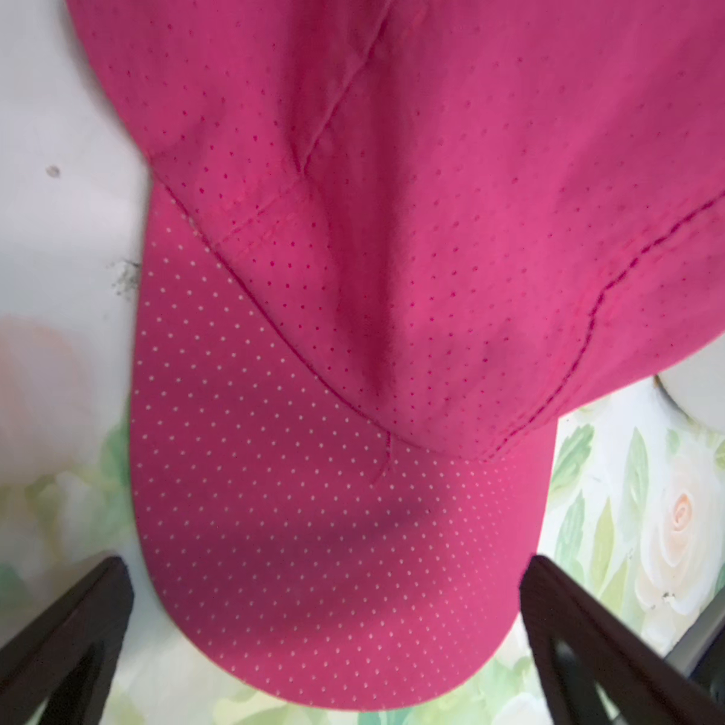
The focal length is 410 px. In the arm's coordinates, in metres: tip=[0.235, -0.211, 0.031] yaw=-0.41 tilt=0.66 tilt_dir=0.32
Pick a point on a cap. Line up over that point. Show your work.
Cap: pixel (465, 205)
Going straight down, the gripper lands at: (286, 533)
Gap right in the picture ≈ 0.020 m
Gap up in the picture ≈ 0.080 m
Picture right, in the arm's axes = (cos(yaw), sin(yaw)) = (cos(-0.41), sin(-0.41)) = (0.917, -0.399)
Picture up, in the arm's axes = (-sin(yaw), cos(yaw)) = (0.399, 0.917)
Move = gap right × picture right + gap up × picture up = 0.020 × (0.917, -0.399) + 0.080 × (0.399, 0.917) = (0.050, 0.065) m
Target = tip + move = (0.235, -0.211) + (0.050, 0.065) = (0.285, -0.146) m
Length of the move = √(0.050² + 0.065²) = 0.082 m
Lined up before moving (within 0.02 m)? 0.082 ≥ 0.02, so no
